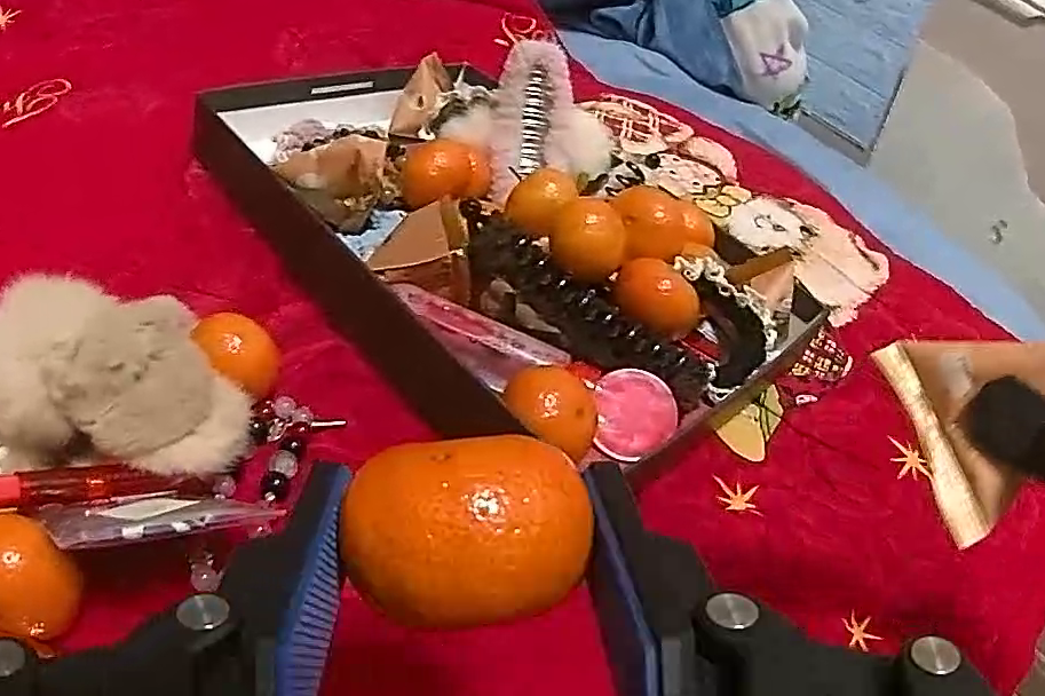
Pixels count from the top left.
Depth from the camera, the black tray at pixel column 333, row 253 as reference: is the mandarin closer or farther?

closer

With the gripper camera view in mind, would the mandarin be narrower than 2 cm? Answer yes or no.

no

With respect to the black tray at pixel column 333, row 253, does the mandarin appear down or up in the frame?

down

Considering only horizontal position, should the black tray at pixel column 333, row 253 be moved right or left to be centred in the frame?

right

